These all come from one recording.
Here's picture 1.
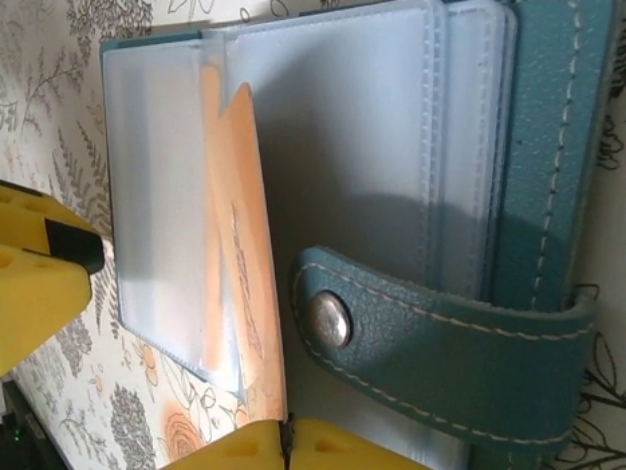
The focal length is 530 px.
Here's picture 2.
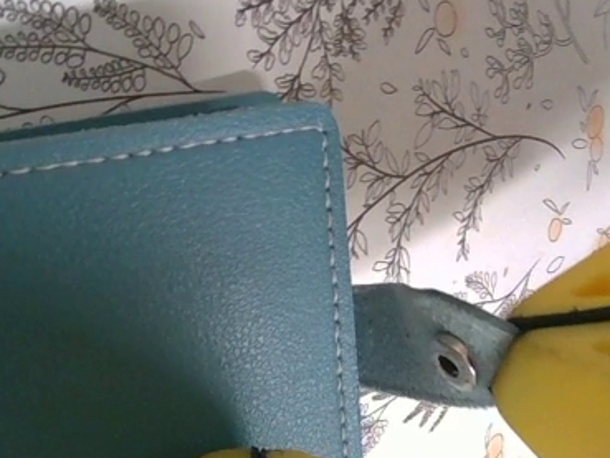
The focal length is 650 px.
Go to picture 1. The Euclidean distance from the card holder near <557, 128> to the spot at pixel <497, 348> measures 0.03 m.
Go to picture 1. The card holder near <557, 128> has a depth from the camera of 0.07 m.
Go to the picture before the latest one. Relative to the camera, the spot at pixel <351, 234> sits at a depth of 0.10 m.
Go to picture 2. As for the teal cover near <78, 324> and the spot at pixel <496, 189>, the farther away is the spot at pixel <496, 189>.
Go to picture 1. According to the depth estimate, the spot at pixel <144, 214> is 0.16 m from the camera.
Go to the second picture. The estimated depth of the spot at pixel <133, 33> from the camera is 0.11 m.
